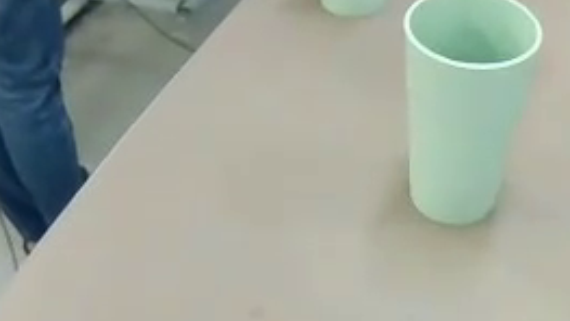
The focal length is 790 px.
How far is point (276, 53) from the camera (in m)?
0.72
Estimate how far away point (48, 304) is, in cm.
55.9
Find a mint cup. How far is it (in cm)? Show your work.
Pixel: (471, 35)
Endpoints: (408, 106), (523, 106)
Apparent size = 523 - 408 = 115 px
Actual size ≈ 7.6 cm
Depth = focal length · actual size / apparent size = 790 · 7.6 / 115 = 52.2 cm
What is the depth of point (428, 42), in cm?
53.1
